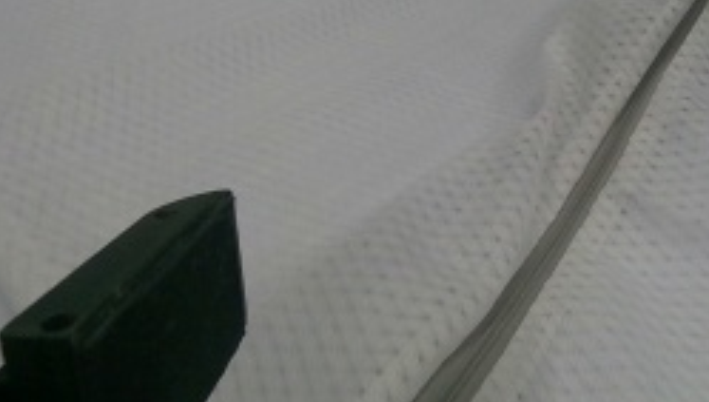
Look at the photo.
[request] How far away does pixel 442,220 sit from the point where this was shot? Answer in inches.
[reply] 8.8 in
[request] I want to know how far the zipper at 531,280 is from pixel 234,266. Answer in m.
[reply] 0.131 m
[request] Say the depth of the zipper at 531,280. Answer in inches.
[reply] 7.9 in
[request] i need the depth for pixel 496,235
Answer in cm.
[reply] 21.6 cm
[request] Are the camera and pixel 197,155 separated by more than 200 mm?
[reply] yes
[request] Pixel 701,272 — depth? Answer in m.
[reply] 0.203 m
